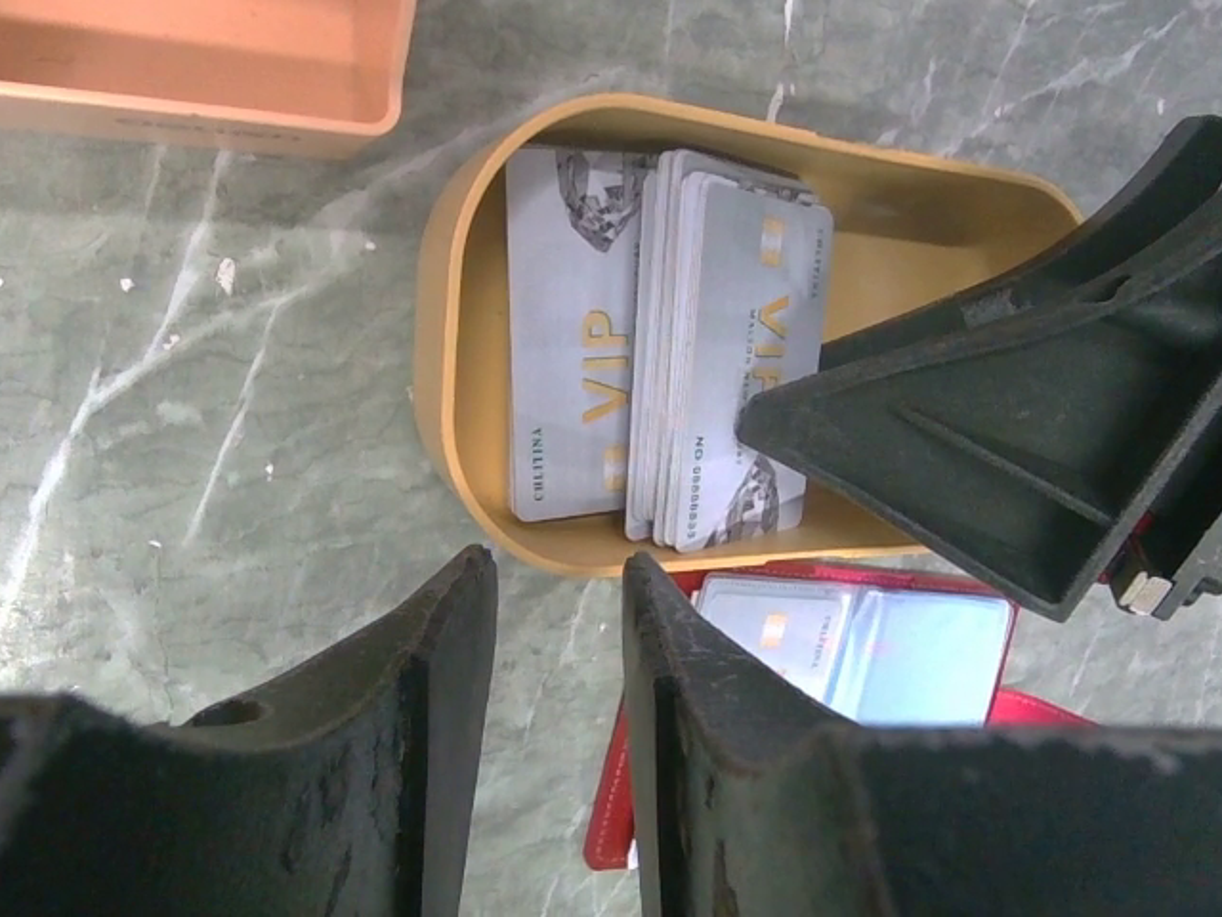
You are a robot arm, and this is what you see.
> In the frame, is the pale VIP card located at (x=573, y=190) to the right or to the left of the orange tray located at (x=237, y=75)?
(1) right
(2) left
(1)
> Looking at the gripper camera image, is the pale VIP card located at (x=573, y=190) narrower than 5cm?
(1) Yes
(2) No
(1)
